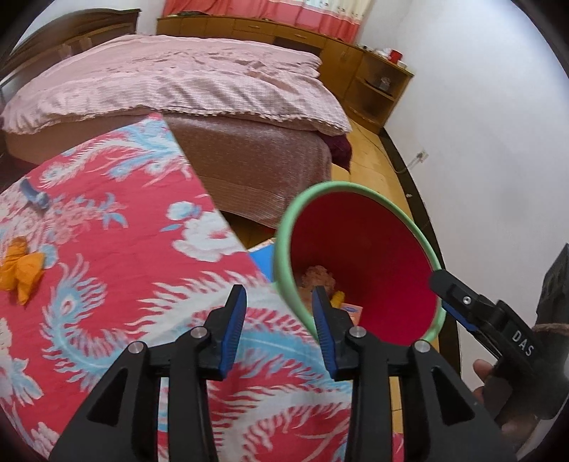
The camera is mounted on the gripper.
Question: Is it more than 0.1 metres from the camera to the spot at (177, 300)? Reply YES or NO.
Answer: YES

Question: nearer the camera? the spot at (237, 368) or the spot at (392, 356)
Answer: the spot at (392, 356)

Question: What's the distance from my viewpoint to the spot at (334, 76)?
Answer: 2.007 metres

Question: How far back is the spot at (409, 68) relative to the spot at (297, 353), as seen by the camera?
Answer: 1.248 metres

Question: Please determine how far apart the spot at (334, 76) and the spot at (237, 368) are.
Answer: 2.771 metres

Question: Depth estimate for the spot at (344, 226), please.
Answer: 0.351 metres

